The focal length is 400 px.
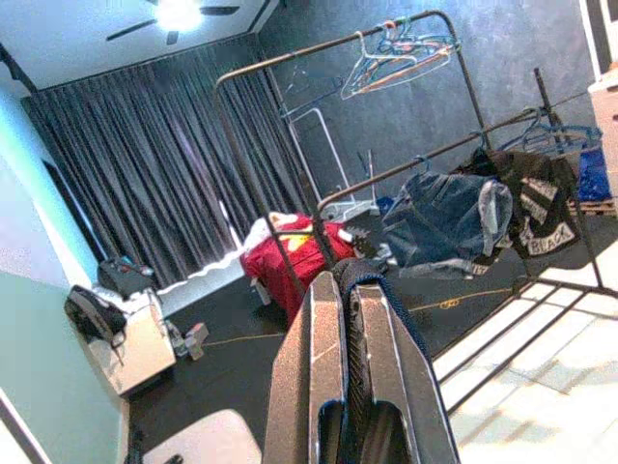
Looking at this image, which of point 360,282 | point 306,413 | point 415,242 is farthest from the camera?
point 415,242

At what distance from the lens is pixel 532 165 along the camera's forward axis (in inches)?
44.40

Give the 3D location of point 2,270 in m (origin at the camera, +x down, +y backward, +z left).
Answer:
(0.155, -1.484, 1.180)

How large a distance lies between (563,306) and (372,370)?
1.819 metres

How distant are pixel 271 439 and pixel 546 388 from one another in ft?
4.914

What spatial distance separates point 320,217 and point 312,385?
0.931 m

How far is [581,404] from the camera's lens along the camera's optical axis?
1158 millimetres

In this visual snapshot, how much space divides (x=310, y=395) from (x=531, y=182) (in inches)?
49.47

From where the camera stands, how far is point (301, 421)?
0.065 m

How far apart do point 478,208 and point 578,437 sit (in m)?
0.689

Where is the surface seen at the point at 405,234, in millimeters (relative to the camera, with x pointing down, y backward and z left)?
(13, -1148, -275)

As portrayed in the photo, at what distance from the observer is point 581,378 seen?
124.0 centimetres

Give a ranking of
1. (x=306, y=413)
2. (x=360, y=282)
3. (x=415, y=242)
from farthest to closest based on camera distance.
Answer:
1. (x=415, y=242)
2. (x=360, y=282)
3. (x=306, y=413)

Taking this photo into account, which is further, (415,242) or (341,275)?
(415,242)

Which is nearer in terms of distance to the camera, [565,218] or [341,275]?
[341,275]

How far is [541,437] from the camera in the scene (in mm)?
1109

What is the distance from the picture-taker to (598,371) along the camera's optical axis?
4.064ft

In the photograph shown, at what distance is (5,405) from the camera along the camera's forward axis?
1.076m

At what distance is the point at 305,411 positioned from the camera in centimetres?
6.6

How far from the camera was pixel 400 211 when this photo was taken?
114.1 cm

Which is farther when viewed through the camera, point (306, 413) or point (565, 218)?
point (565, 218)

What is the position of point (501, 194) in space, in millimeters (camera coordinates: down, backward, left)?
(-98, -1089, -533)

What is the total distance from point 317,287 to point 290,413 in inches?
1.29
